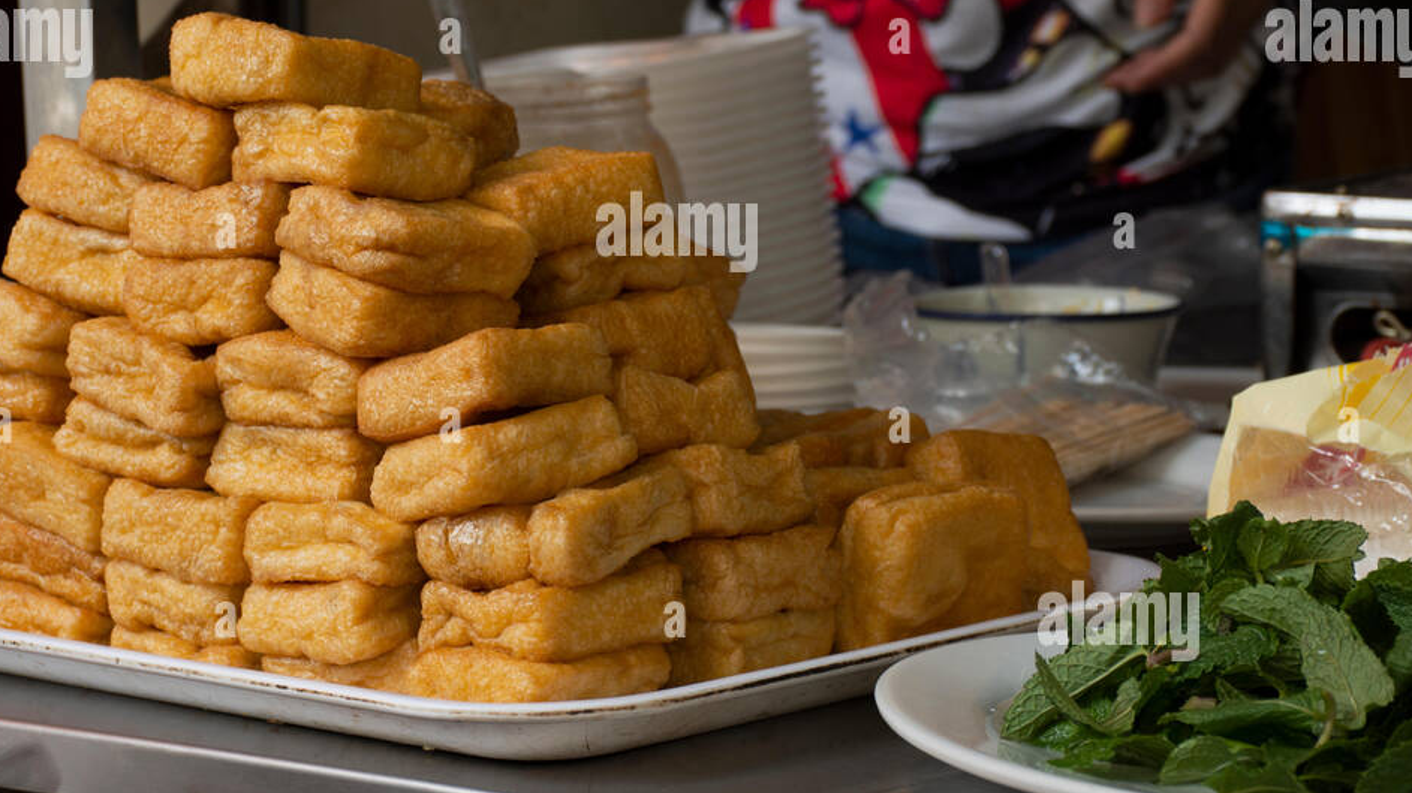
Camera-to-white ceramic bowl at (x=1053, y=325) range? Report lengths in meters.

Approximately 1.65 m.

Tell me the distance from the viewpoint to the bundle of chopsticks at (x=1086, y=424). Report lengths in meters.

About 1.51 m.

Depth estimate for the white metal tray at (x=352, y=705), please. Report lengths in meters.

Estimated at 1.17 m.

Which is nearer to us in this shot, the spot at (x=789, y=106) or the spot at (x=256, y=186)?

The spot at (x=256, y=186) is closer to the camera.

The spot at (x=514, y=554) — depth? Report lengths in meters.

Roughly 1.17 m from the viewpoint.

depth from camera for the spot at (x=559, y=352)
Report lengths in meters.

Depth: 1.20 m.

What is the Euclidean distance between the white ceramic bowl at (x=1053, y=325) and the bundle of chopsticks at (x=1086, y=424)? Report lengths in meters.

~0.15 m

